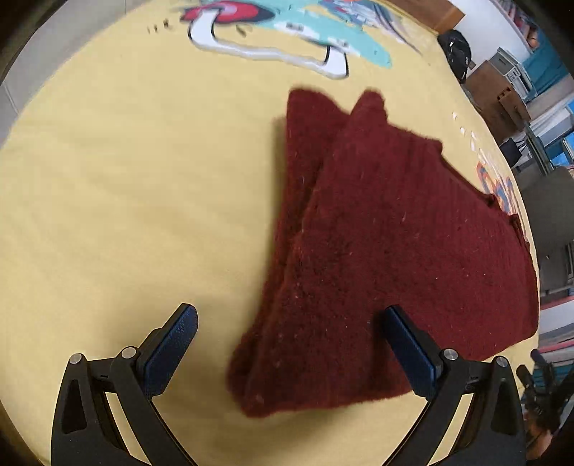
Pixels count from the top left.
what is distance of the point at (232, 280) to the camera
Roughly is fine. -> 12 cm
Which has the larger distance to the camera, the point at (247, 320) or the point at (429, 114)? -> the point at (429, 114)
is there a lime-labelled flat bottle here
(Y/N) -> N
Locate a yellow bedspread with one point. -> (125, 179)
